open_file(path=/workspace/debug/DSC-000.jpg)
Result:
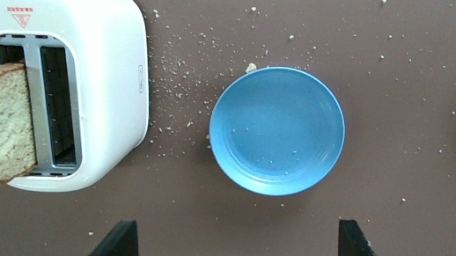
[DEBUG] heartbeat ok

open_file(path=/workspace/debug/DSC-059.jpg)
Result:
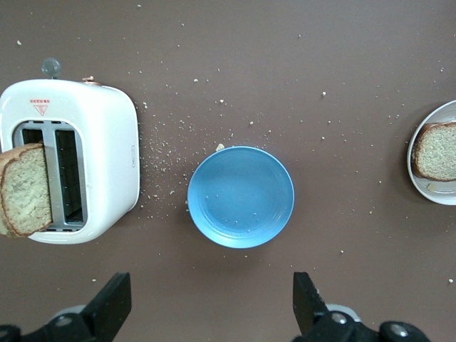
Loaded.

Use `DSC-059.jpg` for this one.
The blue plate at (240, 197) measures twenty centimetres across.
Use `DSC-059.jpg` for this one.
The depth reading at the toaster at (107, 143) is thirty-seven centimetres.
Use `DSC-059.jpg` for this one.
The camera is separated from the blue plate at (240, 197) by fifty-three centimetres.
